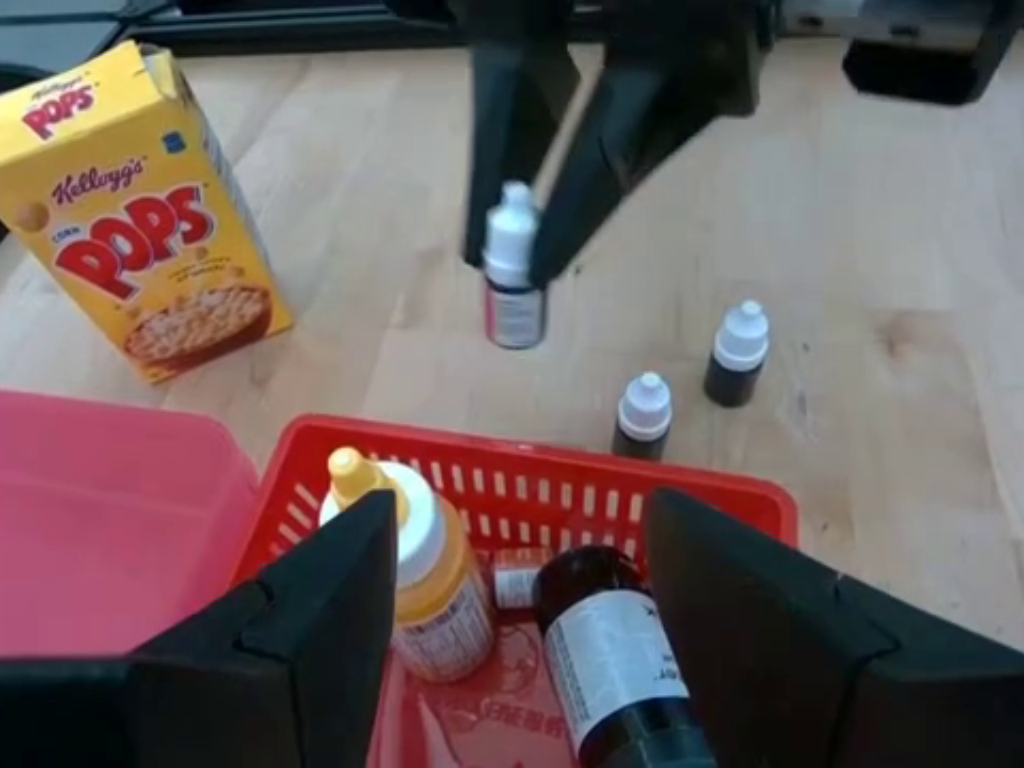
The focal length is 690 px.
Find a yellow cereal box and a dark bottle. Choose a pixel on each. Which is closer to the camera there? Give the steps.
Yellow cereal box: at (131, 214), depth ≈ 24.9 cm
Dark bottle: at (619, 649), depth ≈ 17.3 cm
Compare the depths: 17.3 < 24.9
Answer: dark bottle
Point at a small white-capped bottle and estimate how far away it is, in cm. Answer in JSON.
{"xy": [513, 280], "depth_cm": 19.1}
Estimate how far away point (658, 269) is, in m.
0.308
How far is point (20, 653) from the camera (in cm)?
26.1
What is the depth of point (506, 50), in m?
0.182
